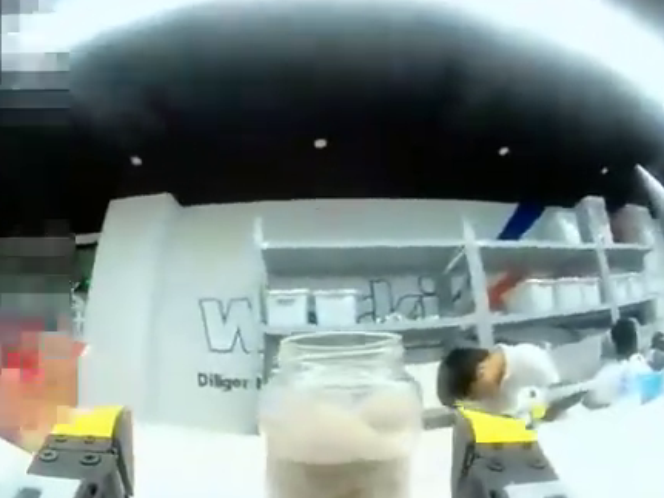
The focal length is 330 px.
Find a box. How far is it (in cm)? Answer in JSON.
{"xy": [338, 306], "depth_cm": 200.0}
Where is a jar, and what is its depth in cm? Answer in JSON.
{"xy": [341, 401], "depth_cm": 12.2}
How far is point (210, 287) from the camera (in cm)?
265.6
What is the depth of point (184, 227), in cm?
288.1
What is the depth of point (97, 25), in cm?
118.4
